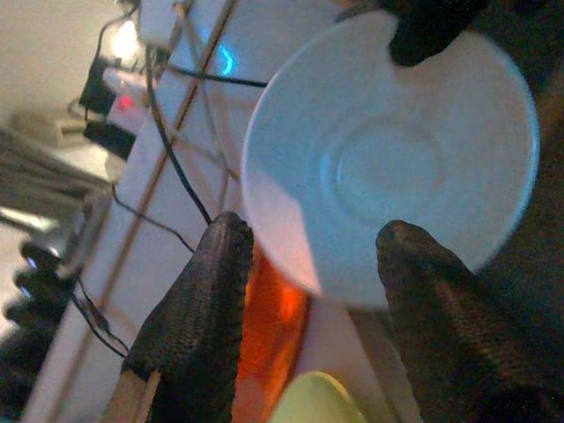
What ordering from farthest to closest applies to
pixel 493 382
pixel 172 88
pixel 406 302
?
1. pixel 172 88
2. pixel 406 302
3. pixel 493 382

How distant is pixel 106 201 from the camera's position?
47.3cm

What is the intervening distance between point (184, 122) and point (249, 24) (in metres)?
0.144

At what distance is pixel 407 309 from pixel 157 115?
43.3 centimetres

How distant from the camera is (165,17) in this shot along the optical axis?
0.403 meters

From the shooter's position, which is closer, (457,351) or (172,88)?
(457,351)

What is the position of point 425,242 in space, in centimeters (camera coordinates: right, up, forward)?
(3.3, -0.6, 8.4)

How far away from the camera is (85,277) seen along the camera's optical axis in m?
0.514

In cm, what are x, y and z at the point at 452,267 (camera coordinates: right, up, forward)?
(3.5, -1.1, 7.4)

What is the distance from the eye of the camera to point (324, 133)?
20.1 centimetres

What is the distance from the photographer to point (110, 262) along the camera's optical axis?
20.02 inches

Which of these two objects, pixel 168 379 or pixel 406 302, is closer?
pixel 168 379

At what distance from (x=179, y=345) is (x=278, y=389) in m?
0.267

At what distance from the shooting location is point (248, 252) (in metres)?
0.091

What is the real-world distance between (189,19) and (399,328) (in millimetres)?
435

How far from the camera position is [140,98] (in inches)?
17.88

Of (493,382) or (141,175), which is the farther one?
(141,175)

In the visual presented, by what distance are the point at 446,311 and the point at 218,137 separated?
43.0cm

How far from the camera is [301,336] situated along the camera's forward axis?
0.303 m

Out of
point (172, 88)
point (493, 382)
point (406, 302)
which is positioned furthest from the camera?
point (172, 88)

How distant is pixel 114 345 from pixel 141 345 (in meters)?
0.571

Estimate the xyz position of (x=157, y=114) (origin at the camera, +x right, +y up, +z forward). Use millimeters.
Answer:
(-158, 127, 443)

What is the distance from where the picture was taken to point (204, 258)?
77mm
